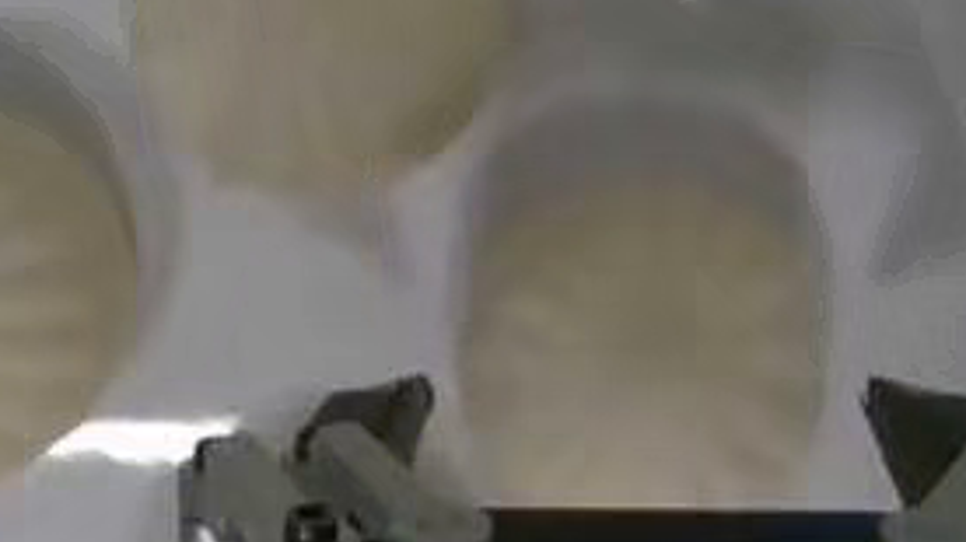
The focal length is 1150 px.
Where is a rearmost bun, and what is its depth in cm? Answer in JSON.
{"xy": [642, 312], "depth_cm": 26.1}
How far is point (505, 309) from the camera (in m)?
0.259
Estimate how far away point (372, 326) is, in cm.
25.6
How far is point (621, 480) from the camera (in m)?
0.263
